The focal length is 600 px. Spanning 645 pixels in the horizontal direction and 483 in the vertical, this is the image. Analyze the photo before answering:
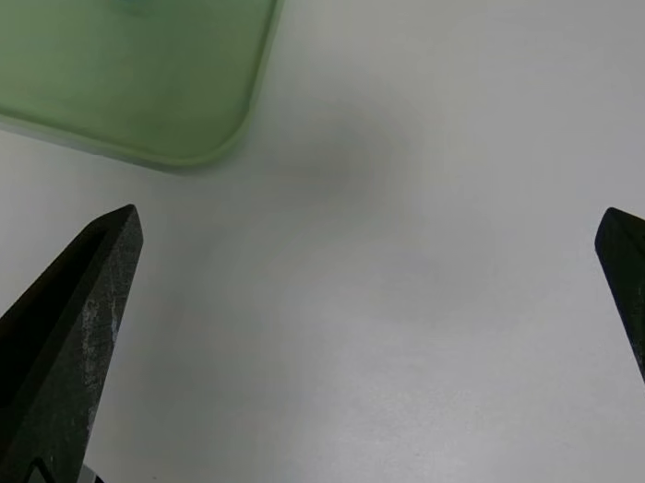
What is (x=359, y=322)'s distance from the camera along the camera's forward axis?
28.3 cm

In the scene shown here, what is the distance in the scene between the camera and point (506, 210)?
285 mm

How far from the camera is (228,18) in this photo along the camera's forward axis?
0.28 metres

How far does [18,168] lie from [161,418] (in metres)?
0.14

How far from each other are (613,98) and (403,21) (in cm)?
10.7

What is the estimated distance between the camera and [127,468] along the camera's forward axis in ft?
0.91

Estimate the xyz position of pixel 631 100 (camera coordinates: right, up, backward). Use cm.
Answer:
(14.8, 6.7, -28.8)

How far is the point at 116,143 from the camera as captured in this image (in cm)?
27.9

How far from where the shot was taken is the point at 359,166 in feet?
0.93

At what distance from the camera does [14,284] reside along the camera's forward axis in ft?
0.91

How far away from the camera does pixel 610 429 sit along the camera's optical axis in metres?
0.28

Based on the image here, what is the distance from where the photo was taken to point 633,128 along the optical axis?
0.945ft

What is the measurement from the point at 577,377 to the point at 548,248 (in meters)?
0.06

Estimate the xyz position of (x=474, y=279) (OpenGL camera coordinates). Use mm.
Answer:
(72, -18, -284)

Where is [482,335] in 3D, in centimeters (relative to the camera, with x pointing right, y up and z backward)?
(7.6, -4.5, -28.4)

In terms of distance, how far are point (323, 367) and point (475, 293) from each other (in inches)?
3.15

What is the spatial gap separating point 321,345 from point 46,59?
18.6cm

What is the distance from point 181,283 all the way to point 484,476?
171 mm
